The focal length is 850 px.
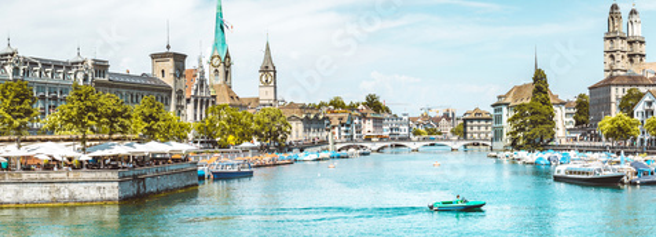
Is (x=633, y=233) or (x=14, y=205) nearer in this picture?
(x=633, y=233)

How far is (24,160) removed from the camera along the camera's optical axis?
78.9 m

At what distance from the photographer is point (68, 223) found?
49441mm

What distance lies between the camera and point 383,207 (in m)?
60.3

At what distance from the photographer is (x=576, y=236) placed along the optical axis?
1720 inches

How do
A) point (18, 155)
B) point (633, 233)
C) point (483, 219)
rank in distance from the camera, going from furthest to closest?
point (18, 155), point (483, 219), point (633, 233)

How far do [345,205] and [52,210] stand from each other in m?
19.5

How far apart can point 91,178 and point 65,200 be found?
216 cm

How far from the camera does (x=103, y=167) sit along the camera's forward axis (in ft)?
218

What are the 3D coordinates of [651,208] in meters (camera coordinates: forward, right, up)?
(55.30, 21.60, -6.02)

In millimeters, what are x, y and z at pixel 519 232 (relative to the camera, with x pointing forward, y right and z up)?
(45984, 10485, -6219)

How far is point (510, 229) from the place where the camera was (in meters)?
47.4

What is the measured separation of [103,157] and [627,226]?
45.8m

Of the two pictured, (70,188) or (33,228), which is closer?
(33,228)

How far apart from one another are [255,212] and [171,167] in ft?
57.9

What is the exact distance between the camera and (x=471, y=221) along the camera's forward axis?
51.5 metres

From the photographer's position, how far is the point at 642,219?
49358 mm

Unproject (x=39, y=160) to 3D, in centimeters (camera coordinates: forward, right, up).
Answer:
(7866, -2544, -374)

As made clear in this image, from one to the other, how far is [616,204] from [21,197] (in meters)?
40.5

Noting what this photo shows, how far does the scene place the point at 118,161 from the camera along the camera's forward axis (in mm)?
72518

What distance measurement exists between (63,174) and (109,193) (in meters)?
3.16

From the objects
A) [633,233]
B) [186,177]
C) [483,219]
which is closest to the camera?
[633,233]

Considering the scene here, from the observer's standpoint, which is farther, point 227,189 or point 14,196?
point 227,189
